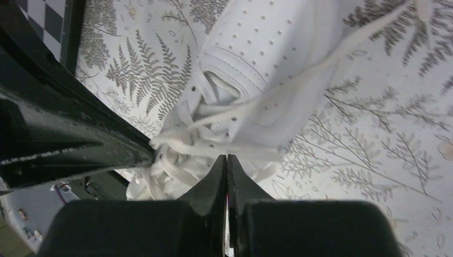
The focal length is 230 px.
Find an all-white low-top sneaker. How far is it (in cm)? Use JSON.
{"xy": [272, 51], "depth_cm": 14.0}
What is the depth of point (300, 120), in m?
0.174
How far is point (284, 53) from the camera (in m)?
0.141
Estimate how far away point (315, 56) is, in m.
0.145
